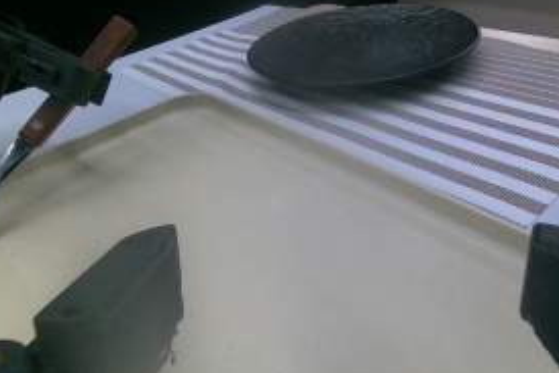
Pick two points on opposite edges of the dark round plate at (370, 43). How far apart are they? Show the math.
Actual size: about 20.2 cm
Edge pixels: (247, 55), (479, 34)
Size in pixels = sqrt((479 - 247)^2 + (55 - 34)^2) = 233 px
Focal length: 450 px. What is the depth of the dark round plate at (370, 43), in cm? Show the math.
Depth = focal length * actual size / size in pixels = 450 * 20.2 / 233 = 39.0 cm
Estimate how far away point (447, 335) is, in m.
0.174
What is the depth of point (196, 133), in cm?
33.6
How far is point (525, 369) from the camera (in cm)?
15.9
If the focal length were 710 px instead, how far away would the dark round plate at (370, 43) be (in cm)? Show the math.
Depth = focal length * actual size / size in pixels = 710 * 20.2 / 233 = 61.6 cm
